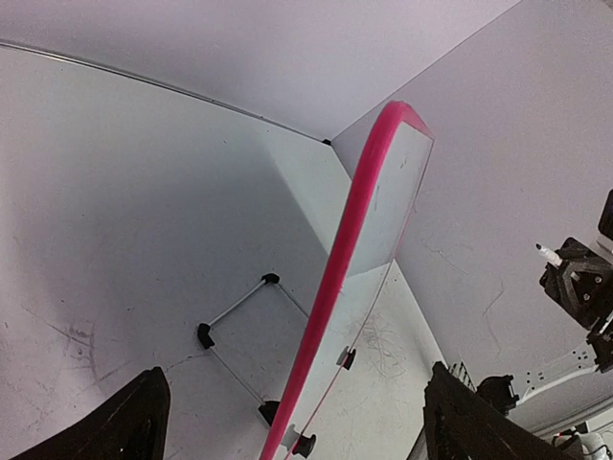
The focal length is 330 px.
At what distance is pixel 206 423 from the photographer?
0.819 ft

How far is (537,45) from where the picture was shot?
625 mm

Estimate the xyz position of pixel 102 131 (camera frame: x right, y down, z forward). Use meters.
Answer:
(-0.238, -0.112, 0.337)

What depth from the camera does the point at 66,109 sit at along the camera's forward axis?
1.005ft

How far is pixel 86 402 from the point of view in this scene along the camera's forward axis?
0.19m

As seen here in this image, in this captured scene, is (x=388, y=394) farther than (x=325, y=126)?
No

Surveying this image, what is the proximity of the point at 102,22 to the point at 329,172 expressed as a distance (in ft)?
2.00

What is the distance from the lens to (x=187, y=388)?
0.26 metres

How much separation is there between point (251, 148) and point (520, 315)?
751 millimetres

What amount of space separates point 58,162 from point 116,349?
198 millimetres

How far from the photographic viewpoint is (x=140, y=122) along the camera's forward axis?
39.6 cm

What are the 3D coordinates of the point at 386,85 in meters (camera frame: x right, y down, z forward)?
(0.244, -0.384, 0.829)

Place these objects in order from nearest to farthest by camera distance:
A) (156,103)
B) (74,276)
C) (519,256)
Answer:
(74,276), (156,103), (519,256)

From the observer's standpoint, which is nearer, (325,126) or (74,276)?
(74,276)

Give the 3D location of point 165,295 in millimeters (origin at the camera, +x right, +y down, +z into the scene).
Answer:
(-131, 70, 297)

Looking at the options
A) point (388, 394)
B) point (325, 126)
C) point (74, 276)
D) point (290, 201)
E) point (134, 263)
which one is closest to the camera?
point (74, 276)

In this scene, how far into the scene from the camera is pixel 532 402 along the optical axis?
0.62 m

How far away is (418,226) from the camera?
83.3 centimetres

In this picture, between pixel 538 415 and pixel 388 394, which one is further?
pixel 538 415

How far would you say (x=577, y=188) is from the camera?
0.59 metres

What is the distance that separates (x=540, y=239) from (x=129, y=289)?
844mm

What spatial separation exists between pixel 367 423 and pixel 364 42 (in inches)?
28.61

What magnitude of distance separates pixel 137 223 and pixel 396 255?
701mm
